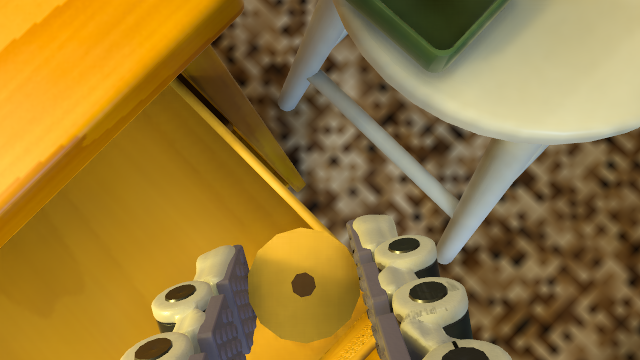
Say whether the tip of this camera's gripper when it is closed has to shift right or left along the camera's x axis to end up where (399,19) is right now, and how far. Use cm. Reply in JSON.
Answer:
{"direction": "right", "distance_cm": 4.8}

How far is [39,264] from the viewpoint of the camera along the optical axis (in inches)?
13.48

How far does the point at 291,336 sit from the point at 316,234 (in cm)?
2.9

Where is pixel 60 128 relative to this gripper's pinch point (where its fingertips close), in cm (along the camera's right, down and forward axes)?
(-8.3, -4.8, 4.2)

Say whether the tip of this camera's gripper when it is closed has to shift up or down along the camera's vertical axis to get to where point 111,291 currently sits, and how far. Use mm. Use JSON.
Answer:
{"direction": "down", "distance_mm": 37}

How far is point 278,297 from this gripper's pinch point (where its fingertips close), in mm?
12

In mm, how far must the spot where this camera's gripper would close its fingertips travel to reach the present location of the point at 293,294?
10

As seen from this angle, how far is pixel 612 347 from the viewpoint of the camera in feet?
2.420

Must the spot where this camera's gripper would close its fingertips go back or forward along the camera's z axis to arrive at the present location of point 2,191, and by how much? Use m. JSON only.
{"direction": "forward", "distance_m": 0.041}

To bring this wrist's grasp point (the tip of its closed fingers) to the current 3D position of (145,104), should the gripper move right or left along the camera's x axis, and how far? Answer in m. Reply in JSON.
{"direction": "left", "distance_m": 0.060}

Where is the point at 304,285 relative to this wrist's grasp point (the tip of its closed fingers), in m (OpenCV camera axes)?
(0.000, -0.001, 0.010)

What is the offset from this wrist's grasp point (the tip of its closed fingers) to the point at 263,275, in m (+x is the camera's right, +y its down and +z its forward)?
(-0.011, -0.004, 0.011)

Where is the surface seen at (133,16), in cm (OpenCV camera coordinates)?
(-6.4, -5.6, 19.2)

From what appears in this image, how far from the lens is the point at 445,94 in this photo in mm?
335

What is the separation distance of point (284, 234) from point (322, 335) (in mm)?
30

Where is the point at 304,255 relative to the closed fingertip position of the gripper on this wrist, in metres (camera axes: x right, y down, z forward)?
(0.000, -0.010, 0.011)

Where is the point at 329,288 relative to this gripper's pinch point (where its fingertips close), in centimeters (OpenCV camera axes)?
(0.7, -0.1, 0.9)

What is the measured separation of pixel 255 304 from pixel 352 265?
0.029 m

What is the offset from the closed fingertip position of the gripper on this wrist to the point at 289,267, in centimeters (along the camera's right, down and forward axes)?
(-0.4, -0.6, 1.1)

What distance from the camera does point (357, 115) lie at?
62.8 centimetres
